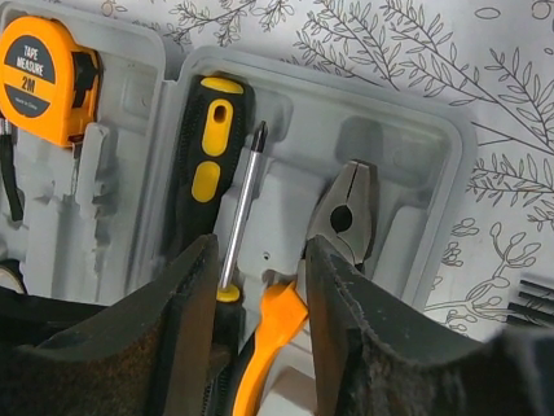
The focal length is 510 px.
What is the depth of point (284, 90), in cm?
21.2
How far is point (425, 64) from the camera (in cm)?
18.5
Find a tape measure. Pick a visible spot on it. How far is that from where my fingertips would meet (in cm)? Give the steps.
Where the fingertips would meet: pixel (261, 248), depth ≈ 14.9 cm
Tape measure: pixel (47, 75), depth ≈ 24.5 cm
Ahead = object depth − fingertip depth = 24.5 − 14.9 = 9.6 cm
Right of the fingertips ≈ -10.4 cm
Down from the fingertips ≈ -7.2 cm
Distance = √(ahead² + right² + down²) = √(9.6² + (-10.4)² + (-7.2)²) = 15.9 cm
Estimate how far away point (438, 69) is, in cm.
18.3
